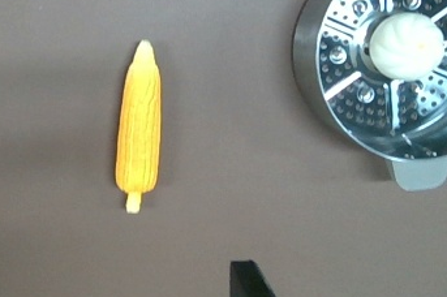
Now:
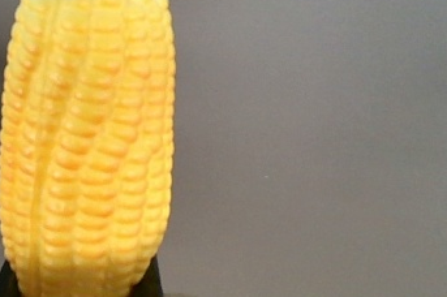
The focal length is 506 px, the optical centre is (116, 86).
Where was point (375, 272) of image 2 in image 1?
[142, 246]
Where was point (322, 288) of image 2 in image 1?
[110, 262]
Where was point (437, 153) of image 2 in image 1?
[161, 154]
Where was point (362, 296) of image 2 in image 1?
[138, 266]
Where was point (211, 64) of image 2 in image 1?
[15, 103]
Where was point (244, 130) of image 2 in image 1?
[40, 146]
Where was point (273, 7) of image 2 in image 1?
[46, 65]
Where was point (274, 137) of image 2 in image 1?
[59, 149]
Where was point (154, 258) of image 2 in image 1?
on the gripper
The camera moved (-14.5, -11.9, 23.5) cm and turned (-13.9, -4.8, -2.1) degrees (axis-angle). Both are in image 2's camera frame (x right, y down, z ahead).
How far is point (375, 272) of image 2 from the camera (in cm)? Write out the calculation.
Match in image 1: (142, 246)
Lens distortion: small
Corrected for the turn = (142, 246) rotated by (13.9, 4.8, 2.1) degrees = (179, 120)
Parallax in x = 179 - 375 = -196 px
Pixels from centre = 179 - 116 = 63 px
Depth = (focal length * move right - pixels from centre * move ahead) / parallax = (506 * (-14.5) - 63 * 23.5) / (-196) = (-7337 - 1480.5) / (-196) = -8817.5 / (-196) = 45.0 cm
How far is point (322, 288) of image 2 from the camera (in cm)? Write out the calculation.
Match in image 1: (110, 262)
Lens distortion: small
Corrected for the turn = (110, 262) rotated by (13.9, 4.8, 2.1) degrees = (148, 133)
Parallax in x = 148 - 322 = -174 px
Pixels from centre = 148 - 116 = 32 px
Depth = (focal length * move right - pixels from centre * move ahead) / parallax = (506 * (-14.5) - 32 * 23.5) / (-174) = (-7337 - 752) / (-174) = -8089 / (-174) = 46.5 cm
